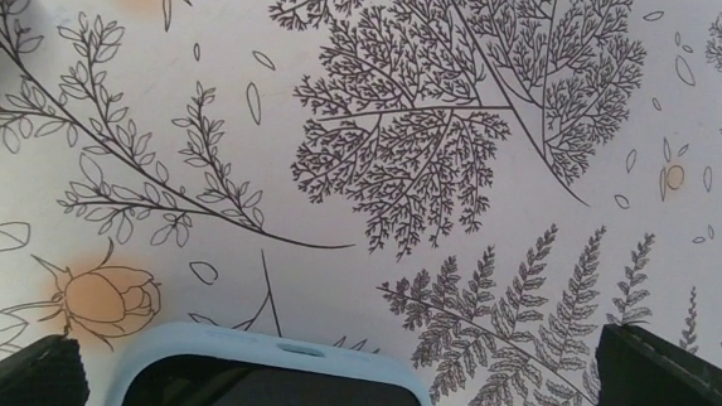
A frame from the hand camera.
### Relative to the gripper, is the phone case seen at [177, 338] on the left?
yes

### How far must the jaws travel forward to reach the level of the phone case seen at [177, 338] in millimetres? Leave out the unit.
15

